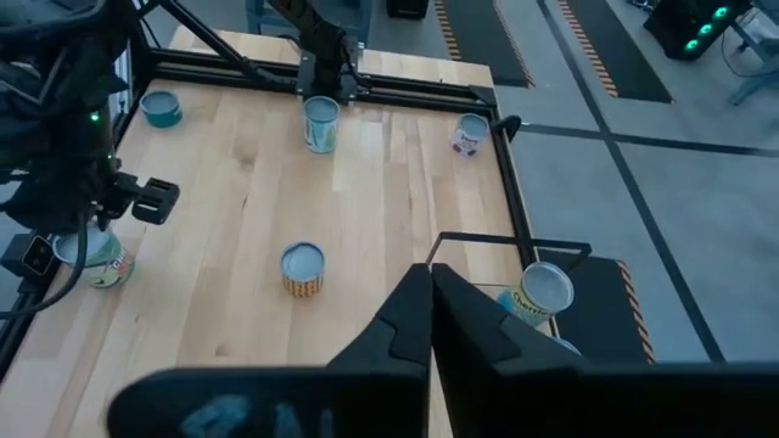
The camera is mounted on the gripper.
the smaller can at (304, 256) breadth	0.058 metres
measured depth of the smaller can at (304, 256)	0.575 metres
